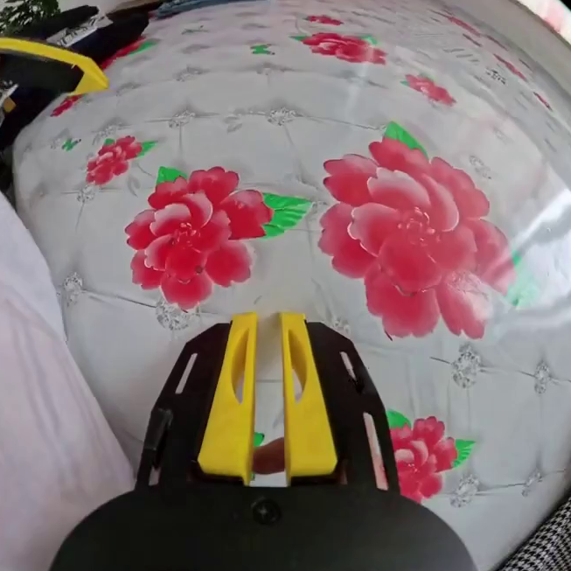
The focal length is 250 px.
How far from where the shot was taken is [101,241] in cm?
13.0

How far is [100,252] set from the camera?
0.426ft

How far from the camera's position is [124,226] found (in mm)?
133

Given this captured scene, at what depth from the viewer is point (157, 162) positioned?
0.150 metres
